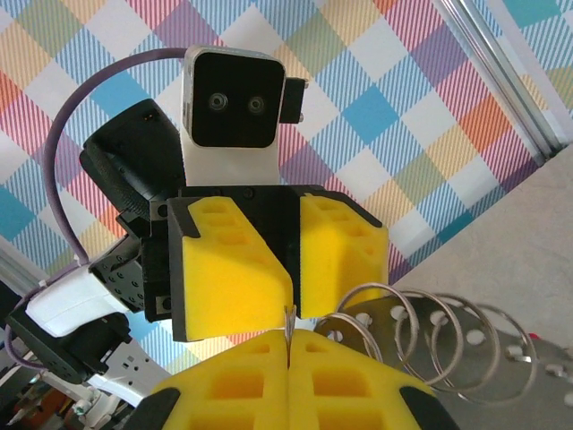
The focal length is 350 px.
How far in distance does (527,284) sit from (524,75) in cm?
41.4

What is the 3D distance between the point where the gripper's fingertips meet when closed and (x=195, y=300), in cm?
3.4

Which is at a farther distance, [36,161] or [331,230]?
[36,161]

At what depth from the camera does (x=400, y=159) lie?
0.740 m

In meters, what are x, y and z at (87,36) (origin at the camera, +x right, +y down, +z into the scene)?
(-0.363, -0.335, 0.648)

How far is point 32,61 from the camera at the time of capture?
2.145ft

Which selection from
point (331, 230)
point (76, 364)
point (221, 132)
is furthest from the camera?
point (76, 364)

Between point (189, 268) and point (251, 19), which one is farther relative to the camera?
point (251, 19)

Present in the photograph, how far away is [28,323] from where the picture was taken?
0.395m

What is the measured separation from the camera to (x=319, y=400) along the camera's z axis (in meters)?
0.061

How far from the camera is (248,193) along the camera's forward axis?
0.578 feet

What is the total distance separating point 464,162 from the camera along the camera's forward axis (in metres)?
0.752

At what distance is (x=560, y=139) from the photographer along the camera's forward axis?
0.712 meters

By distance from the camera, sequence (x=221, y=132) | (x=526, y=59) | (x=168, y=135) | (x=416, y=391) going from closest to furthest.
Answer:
(x=416, y=391)
(x=221, y=132)
(x=168, y=135)
(x=526, y=59)

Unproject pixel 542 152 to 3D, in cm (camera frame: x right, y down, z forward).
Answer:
(55.6, -13.6, 74.6)

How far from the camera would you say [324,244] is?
0.470 ft

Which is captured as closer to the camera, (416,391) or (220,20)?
(416,391)

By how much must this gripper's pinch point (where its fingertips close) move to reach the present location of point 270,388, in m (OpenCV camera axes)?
(-0.004, -0.004, -0.029)

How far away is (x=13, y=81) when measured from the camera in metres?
0.660

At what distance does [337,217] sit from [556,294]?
1.584 ft

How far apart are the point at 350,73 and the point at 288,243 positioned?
60.6 cm

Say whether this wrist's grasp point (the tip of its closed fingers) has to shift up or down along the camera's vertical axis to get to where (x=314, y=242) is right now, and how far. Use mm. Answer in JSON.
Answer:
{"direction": "up", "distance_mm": 24}

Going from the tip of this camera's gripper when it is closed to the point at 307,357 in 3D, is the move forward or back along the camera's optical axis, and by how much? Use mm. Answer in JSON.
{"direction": "back", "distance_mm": 18}

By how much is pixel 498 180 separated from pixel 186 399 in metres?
0.869

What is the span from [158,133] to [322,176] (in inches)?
21.16

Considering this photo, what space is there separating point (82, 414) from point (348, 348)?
1516mm

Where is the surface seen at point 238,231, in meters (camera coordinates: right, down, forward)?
(-0.015, 0.005, 0.123)
